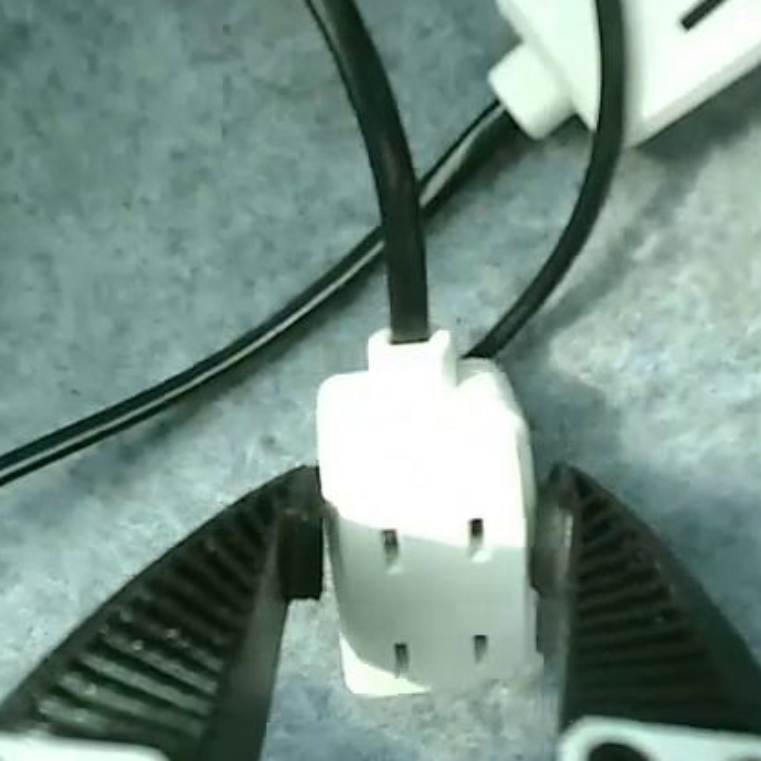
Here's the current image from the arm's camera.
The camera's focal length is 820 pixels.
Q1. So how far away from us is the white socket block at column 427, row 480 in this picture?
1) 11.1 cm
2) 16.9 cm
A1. 1)

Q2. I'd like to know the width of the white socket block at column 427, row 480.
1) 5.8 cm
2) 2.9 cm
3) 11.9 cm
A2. 2)

